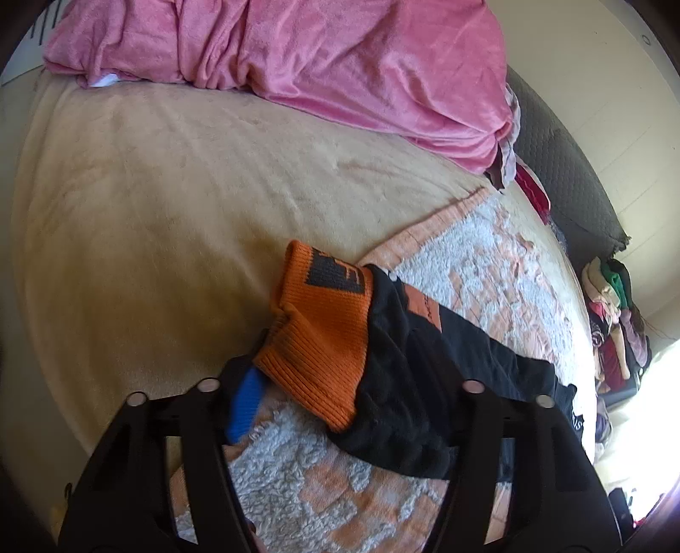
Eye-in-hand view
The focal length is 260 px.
Question: Estimate how far from the lens the point at (168,240) is. Measure in inches. A rough figure will do. Write numbers in words.
Answer: four inches

Question: camera distance: the point at (486,290) less than the point at (160,298)? Return a boolean.
Answer: false

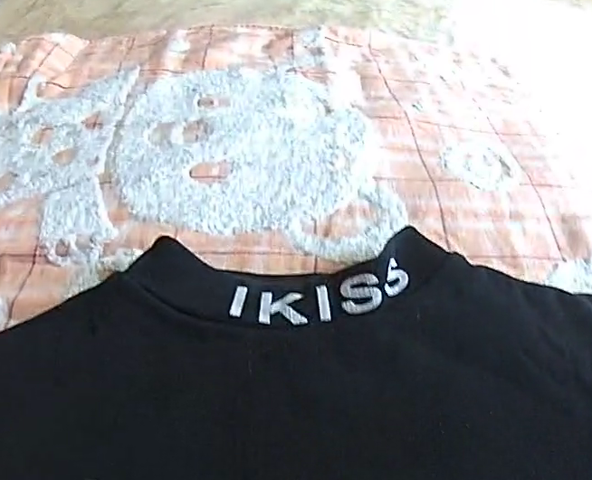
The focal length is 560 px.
Question: Estimate how far from the lens the point at (321,225) is. Measure in inches. A rough figure will do. Write numbers in words.
Answer: thirteen inches

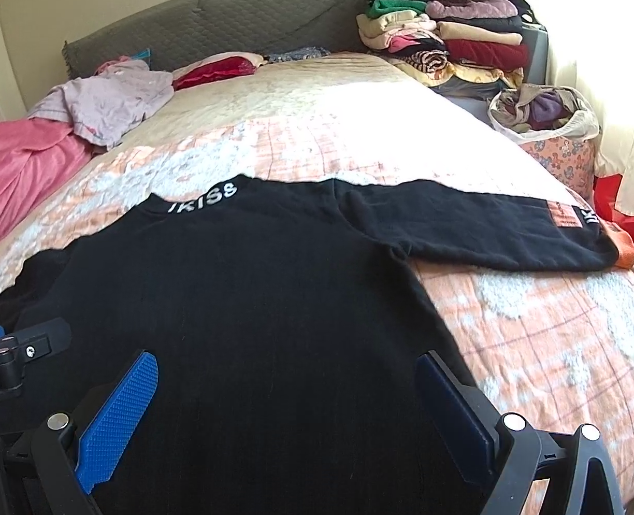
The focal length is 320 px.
Question: Estimate how far from the lens the point at (301,62) is. Measure in inches. A rough figure will do. Write numbers in words.
Answer: fifty-seven inches

